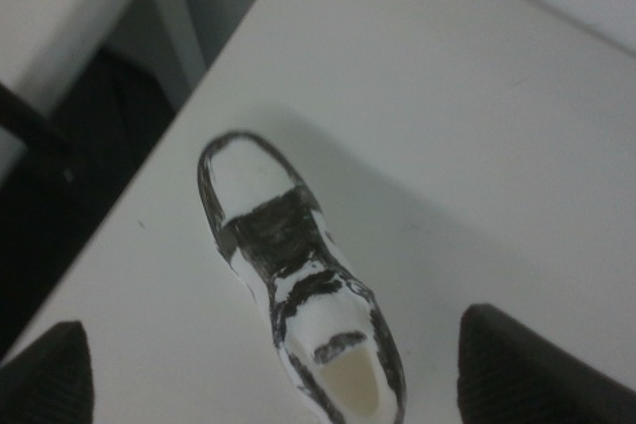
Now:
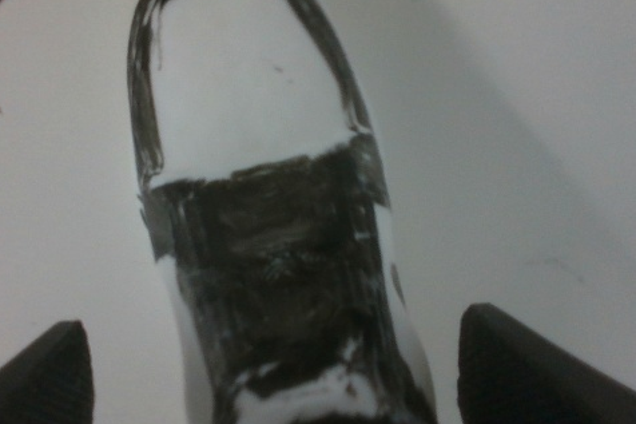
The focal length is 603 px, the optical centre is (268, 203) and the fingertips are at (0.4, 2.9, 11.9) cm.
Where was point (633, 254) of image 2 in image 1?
[451, 216]
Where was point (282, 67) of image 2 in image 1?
[262, 168]
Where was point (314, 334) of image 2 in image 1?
[297, 254]
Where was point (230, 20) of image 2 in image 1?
[237, 156]
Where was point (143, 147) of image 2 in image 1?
[215, 213]
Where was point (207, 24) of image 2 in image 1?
[229, 159]
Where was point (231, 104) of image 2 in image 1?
[245, 182]
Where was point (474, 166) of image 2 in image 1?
[360, 191]
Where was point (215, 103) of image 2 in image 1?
[239, 183]
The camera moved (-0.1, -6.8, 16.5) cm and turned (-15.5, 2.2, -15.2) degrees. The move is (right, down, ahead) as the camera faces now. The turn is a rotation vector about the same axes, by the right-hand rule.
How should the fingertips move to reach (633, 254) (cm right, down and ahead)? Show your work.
Match in image 1: (451, 216)
Lens distortion: small
Without the rotation = (451, 216) rotated by (15.5, -2.2, 15.2) degrees = (441, 98)
Shift in x = 441 − 633 = -192 px
Pixels from centre = 441 − 268 = 173 px
Depth = (focal length × move right − pixels from centre × move ahead) / shift = (603 × (-0.1) − 173 × 16.5) / (-192) = (-60.3 − 2854.5) / (-192) = -2914.8 / (-192) = 15.2 cm
Right of the camera = (x − centre x) × depth / focal length = (633 − 268) × 15.2 / 603 = 9.2 cm
Down from the camera = (y − centre y) × depth / focal length = (254 − 203) × 15.2 / 603 = 1.3 cm
From the fingertips = (right, down, depth) − fingertips = (9.2, 1.3, 15.2) − (0.4, 2.9, 11.9) = (8.8, -1.6, 3.3) cm
Between the fingers? no
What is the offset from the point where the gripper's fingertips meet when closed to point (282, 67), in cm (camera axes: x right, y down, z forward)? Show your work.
Match in image 1: (262, 168)
Lens distortion: small
Without the rotation = (262, 168) rotated by (15.5, -2.2, 15.2) degrees = (270, -4)
Shift in y = -4 − 67 = -71 px
Pixels from centre = -4 − 203 = -207 px
Depth = (focal length × move down − pixels from centre × move ahead) / shift = (603 × (-6.8) − (-207) × 16.5) / (-71) = (-4100.4 − (-3415.5)) / (-71) = -684.9 / (-71) = 9.6 cm
Right of the camera = (x − centre x) × depth / focal length = (282 − 268) × 9.6 / 603 = 0.2 cm
Down from the camera = (y − centre y) × depth / focal length = (67 − 203) × 9.6 / 603 = -2.2 cm
From the fingertips = (right, down, depth) − fingertips = (0.2, -2.2, 9.6) − (0.4, 2.9, 11.9) = (-0.2, -5.1, -2.3) cm
Between the fingers? no
